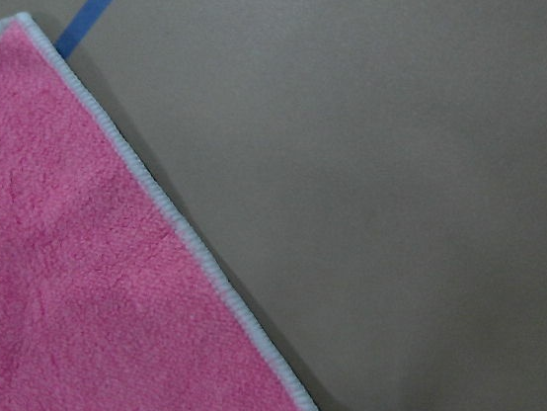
If I'm looking through this camera, how far away is the spot at <462, 218>?
=> 15.1 cm
Which lies at the greater depth: the spot at <156, 386> or the spot at <460, 94>?
=> the spot at <156, 386>
How far is the spot at <88, 378> from where the picture was taken?
=> 18.9 cm
